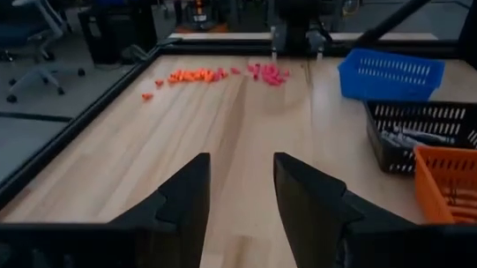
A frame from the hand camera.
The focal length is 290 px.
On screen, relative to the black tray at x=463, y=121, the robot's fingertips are lower.
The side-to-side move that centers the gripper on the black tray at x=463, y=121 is 32.8 centimetres right.
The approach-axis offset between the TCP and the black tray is 27.5 centimetres.
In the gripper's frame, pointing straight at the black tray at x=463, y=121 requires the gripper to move down.
